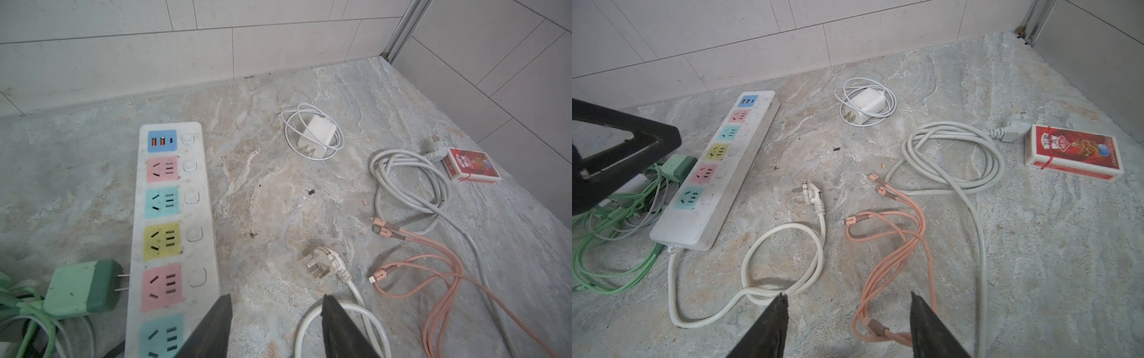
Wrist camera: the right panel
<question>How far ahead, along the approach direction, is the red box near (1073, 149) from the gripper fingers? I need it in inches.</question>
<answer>around 7.4 inches</answer>
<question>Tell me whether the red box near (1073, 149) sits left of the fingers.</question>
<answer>no</answer>
